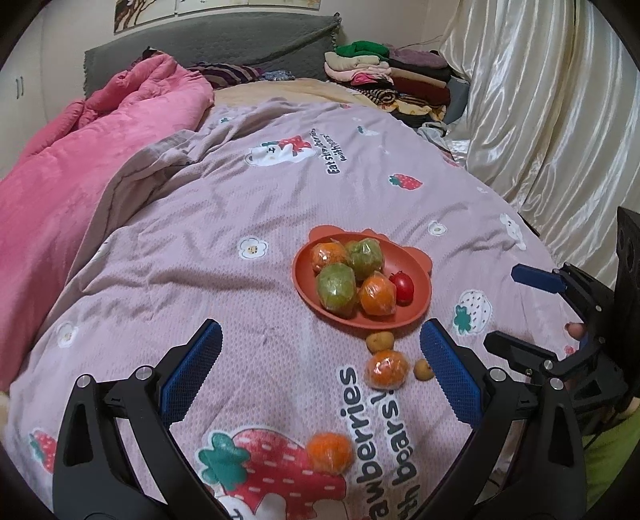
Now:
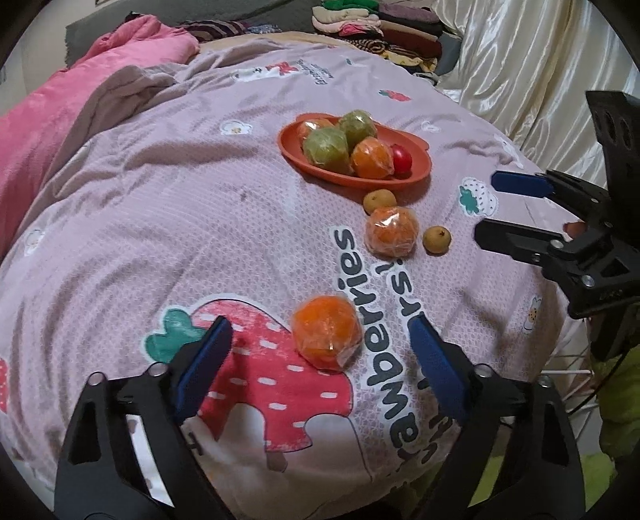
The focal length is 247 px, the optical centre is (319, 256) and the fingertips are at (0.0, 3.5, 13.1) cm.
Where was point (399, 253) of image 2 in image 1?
[391, 387]
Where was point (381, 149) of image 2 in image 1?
[385, 292]
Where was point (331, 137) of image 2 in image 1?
[341, 283]
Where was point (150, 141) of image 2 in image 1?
[172, 261]
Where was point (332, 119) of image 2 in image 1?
[343, 236]
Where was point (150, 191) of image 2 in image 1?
[179, 317]
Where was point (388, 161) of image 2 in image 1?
[391, 302]
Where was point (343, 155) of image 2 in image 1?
[350, 300]
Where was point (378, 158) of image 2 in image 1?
[382, 301]
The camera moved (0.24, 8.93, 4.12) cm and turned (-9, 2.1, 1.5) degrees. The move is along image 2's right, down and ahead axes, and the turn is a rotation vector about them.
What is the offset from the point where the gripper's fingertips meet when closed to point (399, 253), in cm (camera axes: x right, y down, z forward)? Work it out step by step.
Match in image 1: (391, 387)
Lens distortion: too large to triangulate
Estimated depth: about 17.1 cm
Right of the camera: about 5.7 cm
Down from the camera: about -0.2 cm
From the fingertips = (right, down, depth) - fingertips = (5.7, -0.2, 17.1) - (0.0, 3.5, 13.1) = (5.7, -3.7, 4.0) cm
Between the fingers? no
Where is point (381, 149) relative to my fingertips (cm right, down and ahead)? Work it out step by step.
Match in image 1: (385, 292)
Lens distortion: too large to triangulate
Estimated depth: about 19.6 cm
Right of the camera: about 5.3 cm
Down from the camera: about -9.3 cm
From the fingertips = (right, down, depth) - fingertips = (5.3, -9.3, 19.6) - (0.0, 3.5, 13.1) = (5.3, -12.8, 6.5) cm
Between the fingers? no
